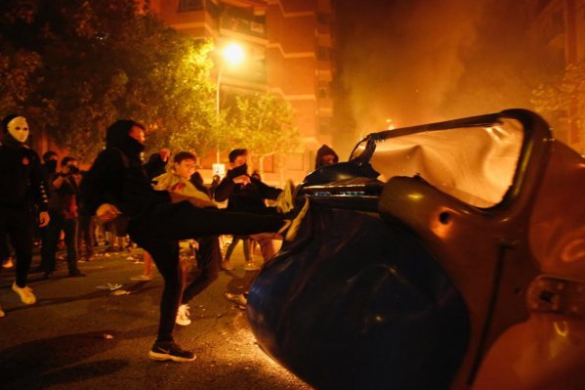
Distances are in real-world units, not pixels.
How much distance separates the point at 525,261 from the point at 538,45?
35.5 metres

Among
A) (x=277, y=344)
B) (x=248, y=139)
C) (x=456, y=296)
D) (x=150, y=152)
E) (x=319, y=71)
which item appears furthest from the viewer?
(x=319, y=71)

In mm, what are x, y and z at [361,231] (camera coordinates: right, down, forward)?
(300, 156, 1894)

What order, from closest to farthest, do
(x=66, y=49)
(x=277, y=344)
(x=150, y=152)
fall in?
1. (x=277, y=344)
2. (x=66, y=49)
3. (x=150, y=152)

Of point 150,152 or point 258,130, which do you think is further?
point 258,130

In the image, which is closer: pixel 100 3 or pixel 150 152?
pixel 100 3

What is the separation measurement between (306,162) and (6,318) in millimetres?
42127

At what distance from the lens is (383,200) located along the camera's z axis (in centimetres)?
170

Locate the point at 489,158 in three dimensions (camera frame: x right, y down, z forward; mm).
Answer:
(1175, -215, 2608)

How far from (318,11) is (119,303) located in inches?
2118

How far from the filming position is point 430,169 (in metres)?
3.16

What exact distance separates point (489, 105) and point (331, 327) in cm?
3111

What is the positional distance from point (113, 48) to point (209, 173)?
22796 millimetres

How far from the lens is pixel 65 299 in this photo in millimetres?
5426

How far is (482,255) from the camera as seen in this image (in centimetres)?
157

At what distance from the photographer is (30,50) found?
47.1 feet

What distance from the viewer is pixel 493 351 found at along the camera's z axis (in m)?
1.60

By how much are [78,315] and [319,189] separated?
3708 mm

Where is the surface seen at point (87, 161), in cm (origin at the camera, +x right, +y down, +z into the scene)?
(-739, -120, 1580)

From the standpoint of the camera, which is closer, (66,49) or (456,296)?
(456,296)

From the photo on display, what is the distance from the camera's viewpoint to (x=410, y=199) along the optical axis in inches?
63.8

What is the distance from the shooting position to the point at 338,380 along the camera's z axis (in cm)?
172

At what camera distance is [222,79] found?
3662 centimetres
